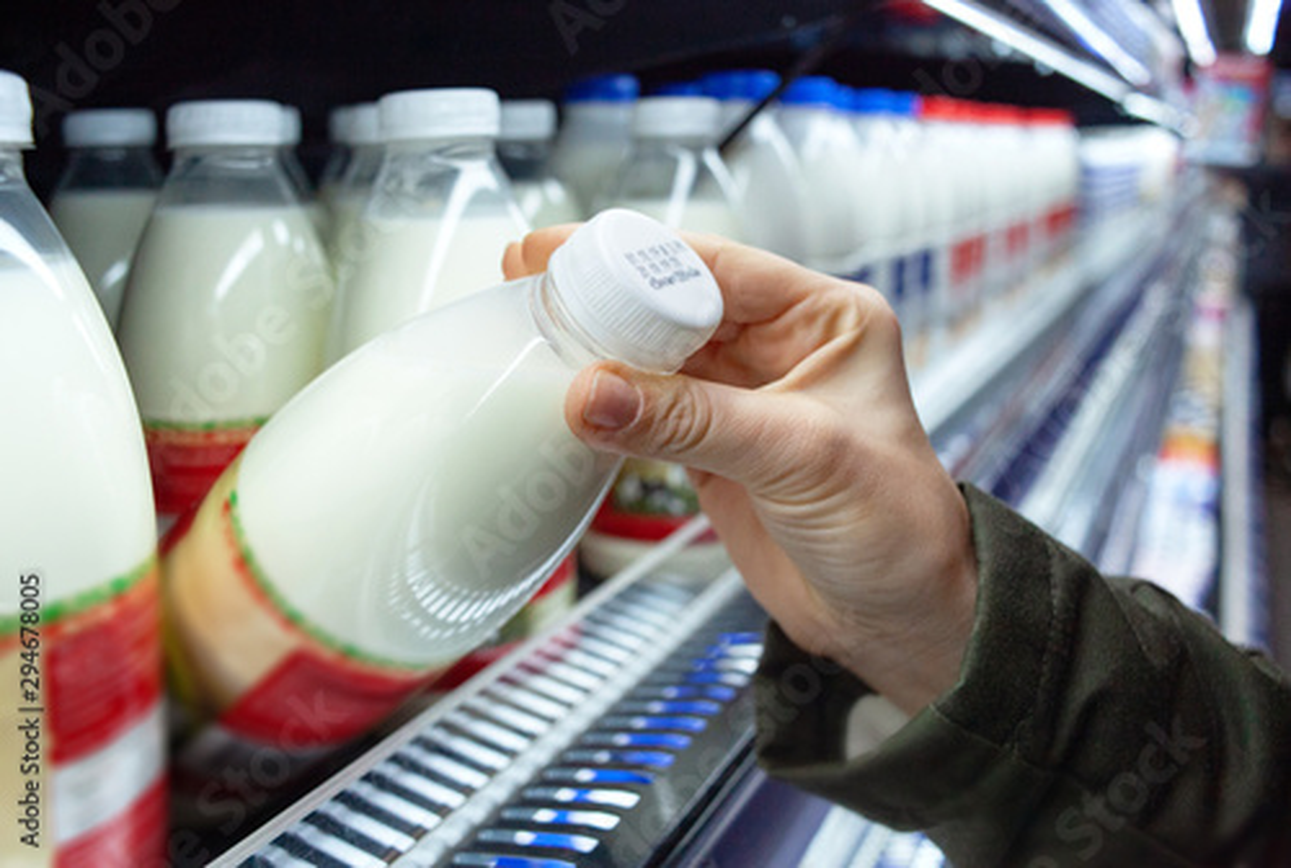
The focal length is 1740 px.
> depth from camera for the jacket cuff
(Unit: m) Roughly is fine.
0.50
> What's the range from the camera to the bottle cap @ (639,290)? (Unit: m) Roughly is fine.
0.42
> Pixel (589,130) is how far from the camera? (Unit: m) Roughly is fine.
0.72
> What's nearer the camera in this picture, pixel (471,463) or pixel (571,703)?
pixel (471,463)
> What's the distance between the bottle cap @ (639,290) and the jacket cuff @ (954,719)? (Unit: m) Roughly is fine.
0.17
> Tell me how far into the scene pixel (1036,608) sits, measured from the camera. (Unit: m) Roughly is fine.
0.51
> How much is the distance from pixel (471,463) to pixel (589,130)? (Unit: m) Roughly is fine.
0.30
